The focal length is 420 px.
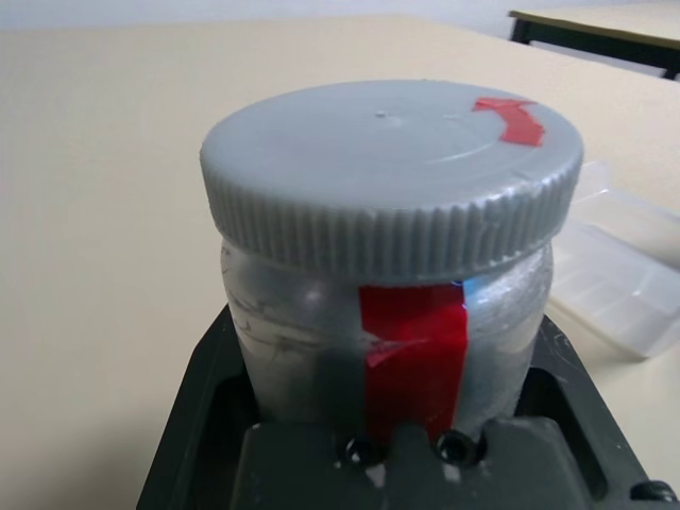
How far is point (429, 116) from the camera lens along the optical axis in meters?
0.07

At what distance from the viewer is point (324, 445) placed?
0.06 metres

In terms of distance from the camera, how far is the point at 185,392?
0.08 metres

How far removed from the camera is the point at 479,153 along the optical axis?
0.06 metres

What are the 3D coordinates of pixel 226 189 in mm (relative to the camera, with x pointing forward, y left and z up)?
(59, 16, 9)

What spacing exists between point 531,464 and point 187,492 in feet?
0.16

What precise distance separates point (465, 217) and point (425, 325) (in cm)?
1.7

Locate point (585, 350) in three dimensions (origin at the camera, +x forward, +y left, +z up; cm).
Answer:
(18.7, -11.0, -4.2)

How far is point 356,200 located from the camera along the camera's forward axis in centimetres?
5.2

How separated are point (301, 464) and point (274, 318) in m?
0.02

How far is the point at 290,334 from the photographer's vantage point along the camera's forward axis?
6.5 centimetres

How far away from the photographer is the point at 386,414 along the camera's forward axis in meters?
0.07

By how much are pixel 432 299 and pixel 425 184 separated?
0.02 meters

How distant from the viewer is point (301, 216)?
54mm

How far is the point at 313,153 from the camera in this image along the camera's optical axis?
0.06 m

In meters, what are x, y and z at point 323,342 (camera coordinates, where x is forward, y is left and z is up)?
(0.063, 0.003, -0.013)

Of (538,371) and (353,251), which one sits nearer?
(353,251)

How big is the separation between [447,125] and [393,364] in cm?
4.0

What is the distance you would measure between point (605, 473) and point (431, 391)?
0.088ft
